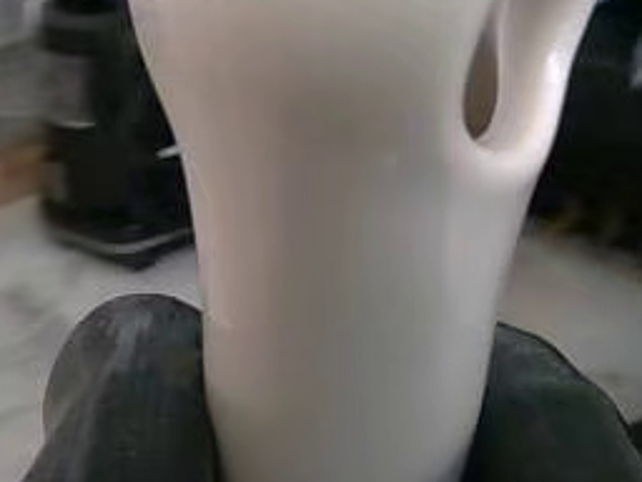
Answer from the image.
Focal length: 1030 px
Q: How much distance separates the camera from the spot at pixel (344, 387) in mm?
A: 67
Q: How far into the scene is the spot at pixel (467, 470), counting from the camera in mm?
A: 76
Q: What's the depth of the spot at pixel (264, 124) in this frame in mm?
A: 60
